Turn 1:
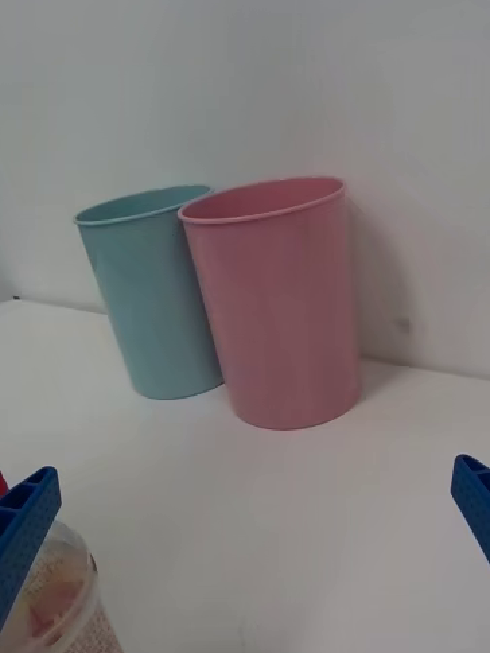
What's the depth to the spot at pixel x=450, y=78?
456 mm

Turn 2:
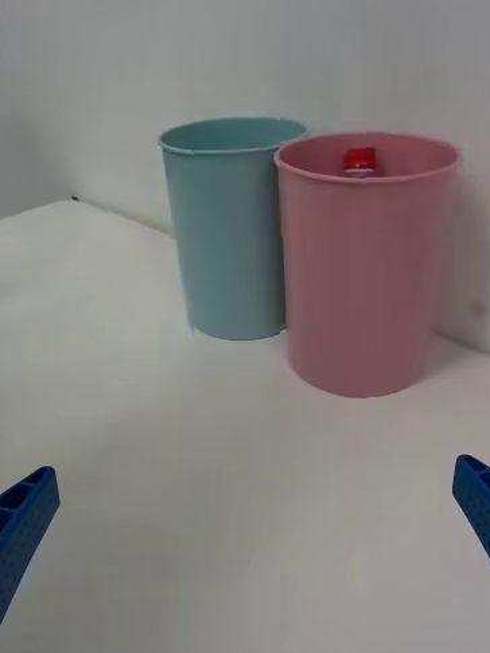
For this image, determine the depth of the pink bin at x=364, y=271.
453 mm

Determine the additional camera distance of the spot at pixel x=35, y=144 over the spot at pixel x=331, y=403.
607 mm

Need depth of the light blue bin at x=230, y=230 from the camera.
552 mm

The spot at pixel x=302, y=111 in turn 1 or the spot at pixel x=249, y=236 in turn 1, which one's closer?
the spot at pixel x=249, y=236 in turn 1

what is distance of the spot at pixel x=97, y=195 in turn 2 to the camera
1037 mm

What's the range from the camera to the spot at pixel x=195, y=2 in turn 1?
567 mm

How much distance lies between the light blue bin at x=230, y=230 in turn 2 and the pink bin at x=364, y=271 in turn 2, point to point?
161 mm

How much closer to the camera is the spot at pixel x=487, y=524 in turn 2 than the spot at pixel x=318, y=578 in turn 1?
257 mm

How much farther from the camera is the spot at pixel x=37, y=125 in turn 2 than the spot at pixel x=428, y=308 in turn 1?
526 mm

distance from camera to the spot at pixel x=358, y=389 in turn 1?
566 mm

